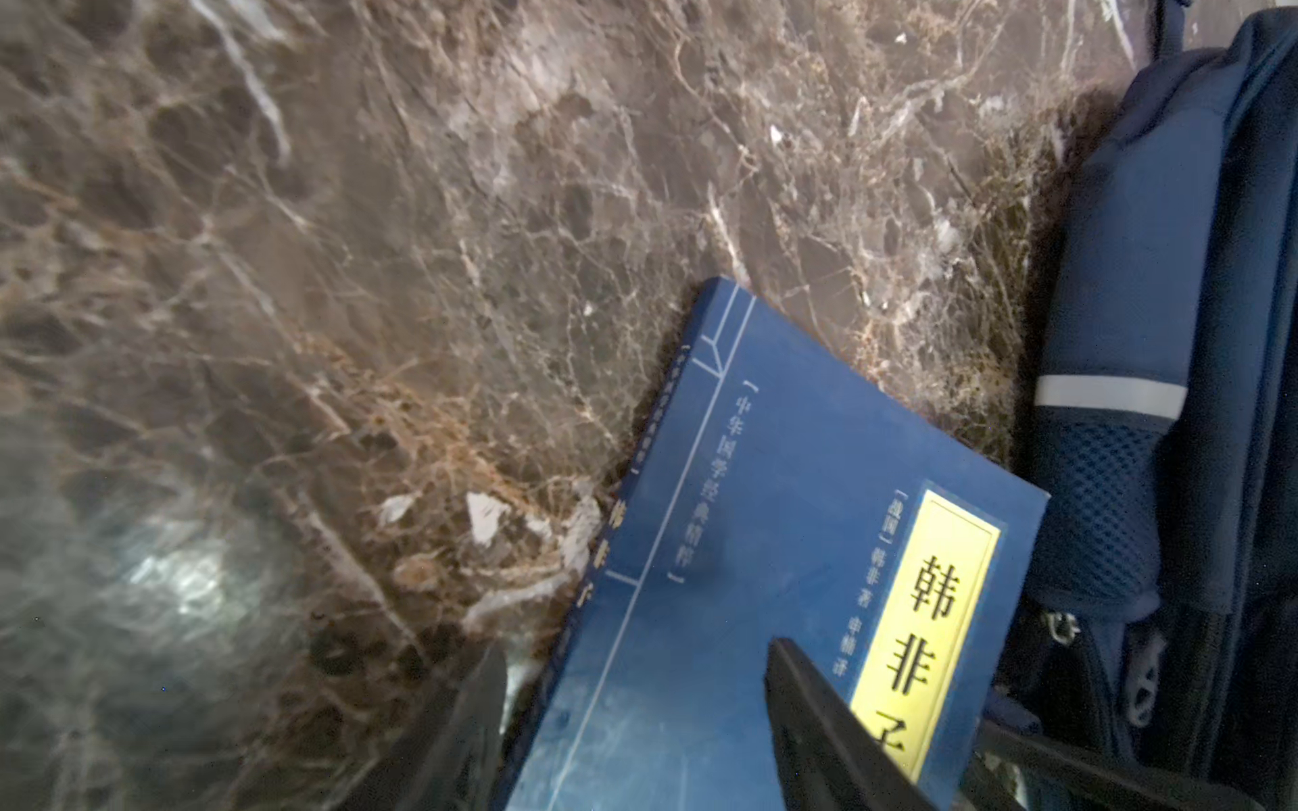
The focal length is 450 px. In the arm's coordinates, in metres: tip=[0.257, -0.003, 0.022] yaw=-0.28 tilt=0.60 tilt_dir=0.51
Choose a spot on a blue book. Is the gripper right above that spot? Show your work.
Blue book: pixel (808, 519)
Spot straight below the gripper: (613, 647)
Offset right in the picture ≈ 0.054 m
Offset up in the picture ≈ 0.021 m
Picture right, in the arm's axes = (cos(yaw), sin(yaw)) = (cos(-0.28), sin(-0.28)) = (0.961, -0.276)
Picture up, in the arm's axes = (-sin(yaw), cos(yaw)) = (0.276, 0.961)
Move = offset right × picture right + offset up × picture up = 0.054 × (0.961, -0.276) + 0.021 × (0.276, 0.961) = (0.058, 0.005) m
Goal = tip + move = (0.257, -0.003) + (0.058, 0.005) = (0.315, 0.002) m
Distance to move = √(0.058² + 0.005²) = 0.058 m
Lined up (within 0.02 m)? 0.058 ≥ 0.02, so no
